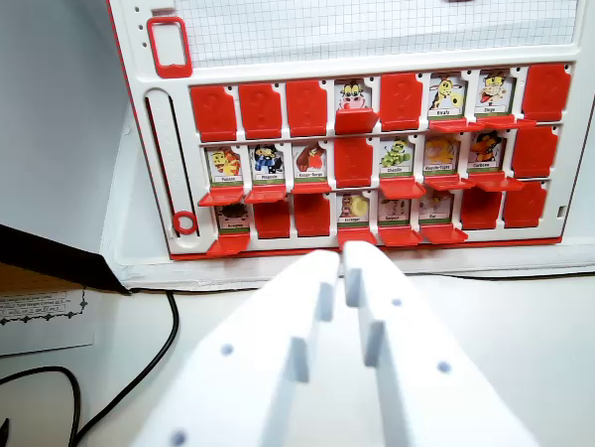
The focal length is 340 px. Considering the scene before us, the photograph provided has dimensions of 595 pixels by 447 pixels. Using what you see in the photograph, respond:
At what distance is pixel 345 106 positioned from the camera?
0.772ft

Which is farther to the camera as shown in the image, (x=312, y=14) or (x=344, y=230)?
(x=344, y=230)

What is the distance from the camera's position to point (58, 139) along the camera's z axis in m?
0.262

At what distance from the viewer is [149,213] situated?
315 mm

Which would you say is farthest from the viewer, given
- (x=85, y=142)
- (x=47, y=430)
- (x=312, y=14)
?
(x=85, y=142)

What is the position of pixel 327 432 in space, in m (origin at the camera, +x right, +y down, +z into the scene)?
(0.021, 0.148, 0.247)

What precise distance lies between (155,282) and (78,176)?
107 mm

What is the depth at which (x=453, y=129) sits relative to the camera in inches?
9.05

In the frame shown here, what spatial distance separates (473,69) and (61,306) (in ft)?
1.206

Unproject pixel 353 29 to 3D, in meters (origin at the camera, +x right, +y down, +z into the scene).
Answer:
(0.036, -0.124, 0.217)

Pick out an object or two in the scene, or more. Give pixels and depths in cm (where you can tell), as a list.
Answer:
- black cable (148, 372)
- printed label (36, 306): 29.9 cm
- white table (540, 336): 25.9 cm

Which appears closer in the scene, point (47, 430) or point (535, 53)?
point (535, 53)

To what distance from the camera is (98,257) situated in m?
0.266

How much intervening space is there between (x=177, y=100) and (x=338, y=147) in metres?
0.117

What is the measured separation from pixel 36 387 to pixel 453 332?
1.067 feet

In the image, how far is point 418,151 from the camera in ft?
0.816

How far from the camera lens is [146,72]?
0.754 ft

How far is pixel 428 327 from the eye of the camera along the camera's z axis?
2.68 inches
